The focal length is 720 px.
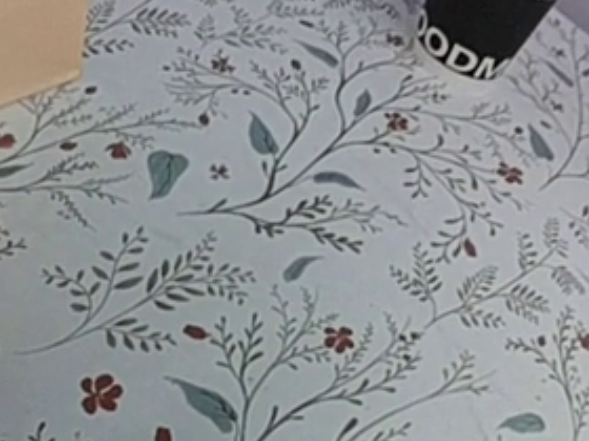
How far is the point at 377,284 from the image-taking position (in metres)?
0.330

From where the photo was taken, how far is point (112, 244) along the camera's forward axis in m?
0.300

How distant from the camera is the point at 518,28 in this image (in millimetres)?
422

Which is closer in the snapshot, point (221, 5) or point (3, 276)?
point (3, 276)

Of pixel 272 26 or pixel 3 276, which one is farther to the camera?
pixel 272 26

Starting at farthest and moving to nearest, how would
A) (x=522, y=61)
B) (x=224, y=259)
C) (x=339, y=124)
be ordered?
(x=522, y=61) → (x=339, y=124) → (x=224, y=259)

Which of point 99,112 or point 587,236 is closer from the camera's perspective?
point 99,112

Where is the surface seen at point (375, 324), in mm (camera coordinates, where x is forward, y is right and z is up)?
(315, 36, -46)

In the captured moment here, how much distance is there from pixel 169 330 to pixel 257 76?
181mm

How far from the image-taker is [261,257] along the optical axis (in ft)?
1.052

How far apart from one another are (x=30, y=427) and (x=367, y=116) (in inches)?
10.23

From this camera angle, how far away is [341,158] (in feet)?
1.252

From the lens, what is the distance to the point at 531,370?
326 mm

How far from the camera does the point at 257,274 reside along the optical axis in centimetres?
31.4

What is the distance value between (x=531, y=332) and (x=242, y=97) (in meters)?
0.196

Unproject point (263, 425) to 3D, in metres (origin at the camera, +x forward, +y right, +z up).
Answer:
(0.267, -0.011, -0.078)

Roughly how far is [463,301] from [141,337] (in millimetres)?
157

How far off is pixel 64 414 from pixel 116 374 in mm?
26

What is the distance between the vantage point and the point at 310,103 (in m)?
0.405

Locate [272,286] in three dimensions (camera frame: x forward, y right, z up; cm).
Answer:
(31.1, -1.0, -2.9)

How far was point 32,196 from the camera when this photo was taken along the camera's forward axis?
1.000 feet

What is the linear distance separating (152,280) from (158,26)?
7.34 inches

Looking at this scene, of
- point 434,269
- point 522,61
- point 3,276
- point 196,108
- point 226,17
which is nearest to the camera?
point 3,276
